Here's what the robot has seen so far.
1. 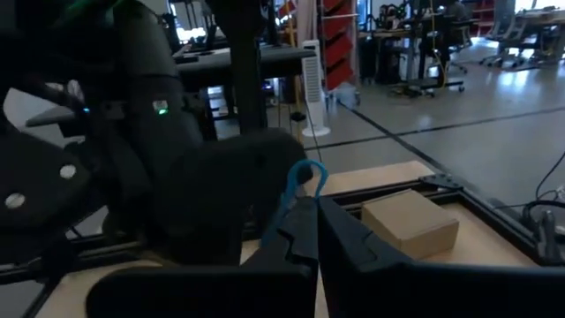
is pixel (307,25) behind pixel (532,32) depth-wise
no

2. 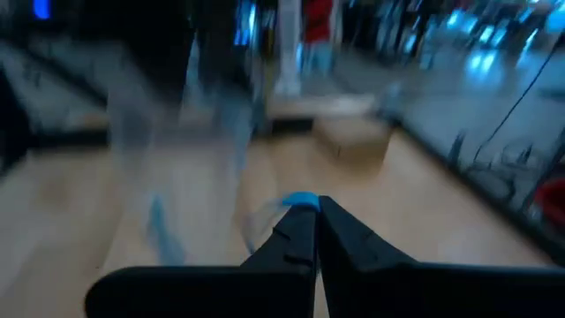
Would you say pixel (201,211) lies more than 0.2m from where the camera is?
yes

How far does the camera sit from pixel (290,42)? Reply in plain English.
The camera sees pixel (290,42) at a depth of 2.99m.

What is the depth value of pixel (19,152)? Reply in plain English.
The distance between the lens and pixel (19,152) is 0.50m.

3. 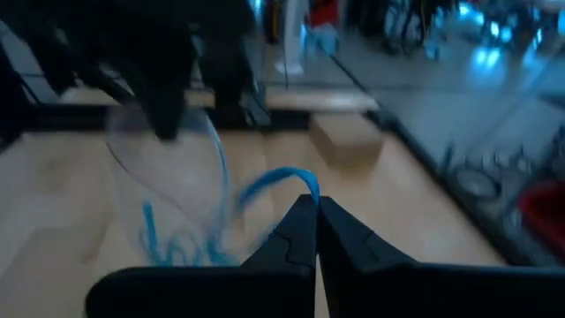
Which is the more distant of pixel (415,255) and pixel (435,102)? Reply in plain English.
Between pixel (435,102) and pixel (415,255), the one that lies farther from the camera is pixel (435,102).

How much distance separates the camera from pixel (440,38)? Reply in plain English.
The depth of pixel (440,38) is 4.39m.

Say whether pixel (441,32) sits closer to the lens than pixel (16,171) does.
no

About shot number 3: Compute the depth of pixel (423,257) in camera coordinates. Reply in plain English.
Looking through the camera, pixel (423,257) is about 0.38m away.

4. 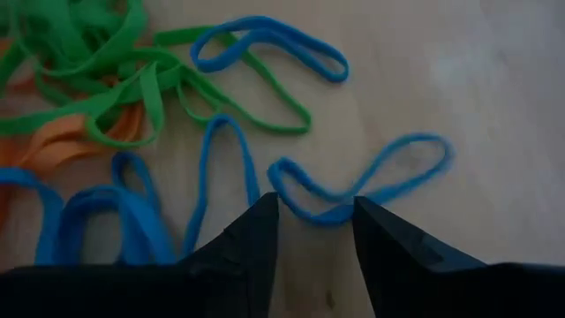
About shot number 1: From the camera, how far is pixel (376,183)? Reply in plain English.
The distance between the lens and pixel (376,183) is 0.63m.

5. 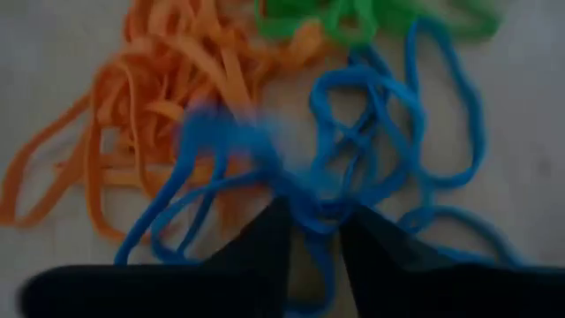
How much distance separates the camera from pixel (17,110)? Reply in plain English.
As far as I can tell, pixel (17,110) is 0.15m from the camera.

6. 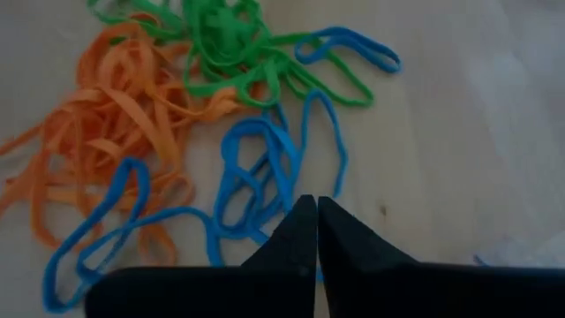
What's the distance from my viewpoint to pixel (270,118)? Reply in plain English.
Pixel (270,118) sits 0.17m from the camera.

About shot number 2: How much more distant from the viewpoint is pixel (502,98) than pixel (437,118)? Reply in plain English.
The extra depth of pixel (502,98) over pixel (437,118) is 0.53m.

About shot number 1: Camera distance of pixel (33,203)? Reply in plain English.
In camera coordinates, pixel (33,203) has a depth of 0.12m.

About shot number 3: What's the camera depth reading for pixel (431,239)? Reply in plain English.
Pixel (431,239) has a depth from the camera of 0.41m.

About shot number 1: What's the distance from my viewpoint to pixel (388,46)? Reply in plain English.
Seen from the camera, pixel (388,46) lies at a depth of 4.47m.

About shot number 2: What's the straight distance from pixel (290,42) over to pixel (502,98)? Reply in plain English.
Measured in 3D, the distance from pixel (290,42) to pixel (502,98) is 2.46m.

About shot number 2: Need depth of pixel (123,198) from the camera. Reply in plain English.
From the lens, pixel (123,198) is about 0.42m away.

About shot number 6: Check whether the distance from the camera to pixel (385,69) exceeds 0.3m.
no

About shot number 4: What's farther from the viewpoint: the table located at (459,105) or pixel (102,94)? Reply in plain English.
Ranking the table located at (459,105) and pixel (102,94) by depth, the farther comes out as the table located at (459,105).

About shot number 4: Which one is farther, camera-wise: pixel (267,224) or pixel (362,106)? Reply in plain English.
Of pixel (267,224) and pixel (362,106), the camera is farther from pixel (362,106).

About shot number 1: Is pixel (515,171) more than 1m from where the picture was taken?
yes

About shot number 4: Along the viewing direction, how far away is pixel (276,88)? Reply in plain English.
The distance from the camera to pixel (276,88) is 0.13m.

